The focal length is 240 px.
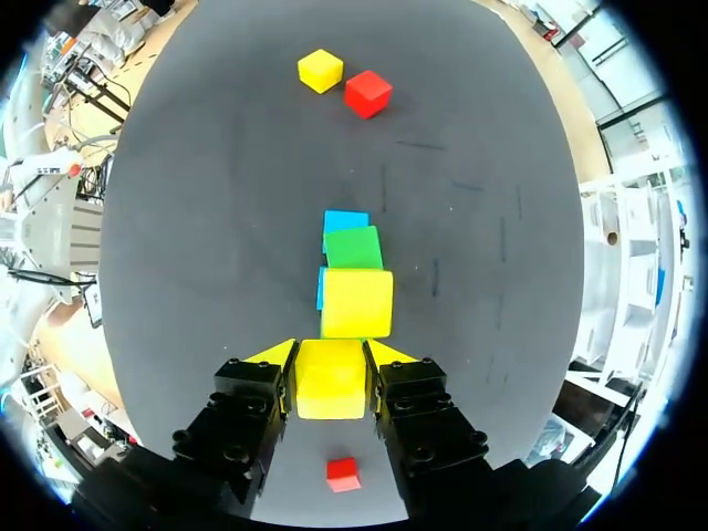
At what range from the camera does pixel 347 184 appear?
18.6 cm

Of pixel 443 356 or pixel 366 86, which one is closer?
pixel 366 86

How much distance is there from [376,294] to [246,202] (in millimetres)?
141

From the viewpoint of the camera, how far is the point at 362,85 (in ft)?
0.519

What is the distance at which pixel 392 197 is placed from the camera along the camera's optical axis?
187 millimetres

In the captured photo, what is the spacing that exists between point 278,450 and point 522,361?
11.64 inches

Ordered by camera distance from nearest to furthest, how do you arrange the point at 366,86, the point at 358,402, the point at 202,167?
the point at 358,402
the point at 366,86
the point at 202,167

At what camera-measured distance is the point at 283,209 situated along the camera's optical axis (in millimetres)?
183

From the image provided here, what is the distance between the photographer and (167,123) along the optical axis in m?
0.177

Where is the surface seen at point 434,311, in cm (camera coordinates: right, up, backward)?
(8.3, -4.7, -18.8)

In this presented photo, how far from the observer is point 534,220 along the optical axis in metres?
0.194

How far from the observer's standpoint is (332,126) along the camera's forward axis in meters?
0.185

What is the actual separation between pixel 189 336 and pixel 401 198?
0.229 metres

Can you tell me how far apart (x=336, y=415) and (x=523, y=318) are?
23.0 cm

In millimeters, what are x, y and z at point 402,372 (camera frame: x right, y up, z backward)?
(21, -38, -70)

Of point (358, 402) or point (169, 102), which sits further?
point (169, 102)

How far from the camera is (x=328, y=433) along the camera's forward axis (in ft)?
0.602

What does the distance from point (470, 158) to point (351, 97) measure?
0.423 feet

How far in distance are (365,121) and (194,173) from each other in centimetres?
16.7

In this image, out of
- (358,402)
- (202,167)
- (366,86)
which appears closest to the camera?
(358,402)

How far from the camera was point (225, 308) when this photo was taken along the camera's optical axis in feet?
0.593

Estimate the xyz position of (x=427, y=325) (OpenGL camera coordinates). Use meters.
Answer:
(0.077, -0.059, -0.188)
